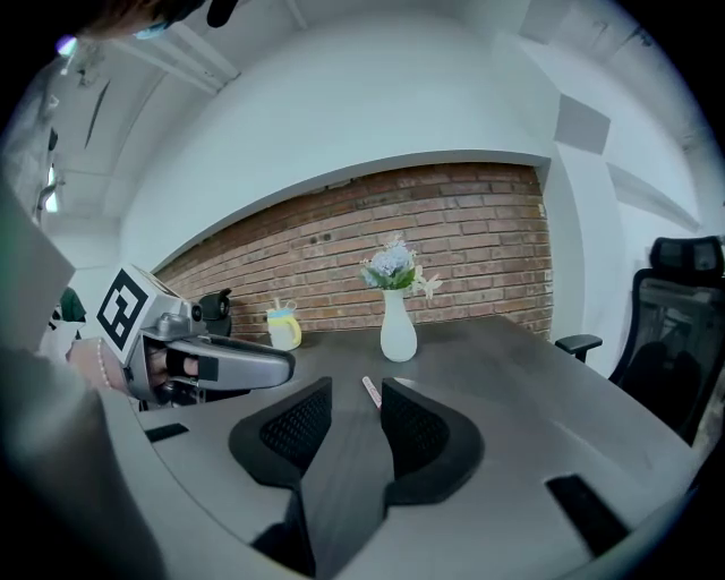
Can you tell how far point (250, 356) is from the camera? 12.6 centimetres.
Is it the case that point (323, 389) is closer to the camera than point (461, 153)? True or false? True.
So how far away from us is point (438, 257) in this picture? 67.4 centimetres.
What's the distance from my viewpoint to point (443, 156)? 51.8 centimetres.
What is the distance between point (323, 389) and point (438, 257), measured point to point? 71.7 centimetres.
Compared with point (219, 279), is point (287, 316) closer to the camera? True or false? True.
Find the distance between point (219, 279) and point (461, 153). 147.4 centimetres.
